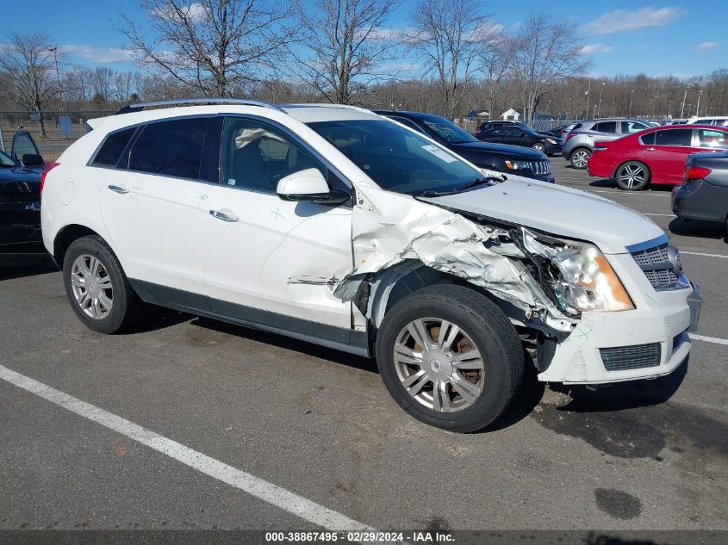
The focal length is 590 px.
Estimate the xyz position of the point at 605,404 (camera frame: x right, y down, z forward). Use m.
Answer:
(1.54, 0.84, 3.78)

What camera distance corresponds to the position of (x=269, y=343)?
4.74 meters

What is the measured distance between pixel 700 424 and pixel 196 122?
12.8 ft

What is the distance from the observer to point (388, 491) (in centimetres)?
291

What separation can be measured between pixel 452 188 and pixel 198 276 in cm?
189

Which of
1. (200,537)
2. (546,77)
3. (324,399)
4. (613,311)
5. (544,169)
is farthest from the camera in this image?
(546,77)

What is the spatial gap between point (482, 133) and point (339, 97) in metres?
13.5

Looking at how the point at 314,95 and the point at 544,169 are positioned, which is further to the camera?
the point at 314,95

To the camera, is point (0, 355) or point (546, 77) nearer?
point (0, 355)

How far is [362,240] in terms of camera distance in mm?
3504

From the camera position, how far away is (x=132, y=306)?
15.7 ft

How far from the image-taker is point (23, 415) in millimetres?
3641

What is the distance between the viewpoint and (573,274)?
3131 mm

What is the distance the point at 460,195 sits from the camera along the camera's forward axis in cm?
372

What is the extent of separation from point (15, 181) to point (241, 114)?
12.0 ft

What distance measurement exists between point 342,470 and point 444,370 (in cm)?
79

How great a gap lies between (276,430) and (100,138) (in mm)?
3017

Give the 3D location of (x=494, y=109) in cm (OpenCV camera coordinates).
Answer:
(1227, -1526, 5544)

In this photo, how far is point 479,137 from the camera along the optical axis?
24.8 metres

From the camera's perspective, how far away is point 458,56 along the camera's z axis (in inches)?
1096

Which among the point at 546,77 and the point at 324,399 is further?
the point at 546,77

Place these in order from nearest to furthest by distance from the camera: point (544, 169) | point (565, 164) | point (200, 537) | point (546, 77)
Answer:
point (200, 537) → point (544, 169) → point (565, 164) → point (546, 77)

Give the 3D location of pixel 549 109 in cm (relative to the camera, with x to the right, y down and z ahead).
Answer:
(2094, -1841, 6688)
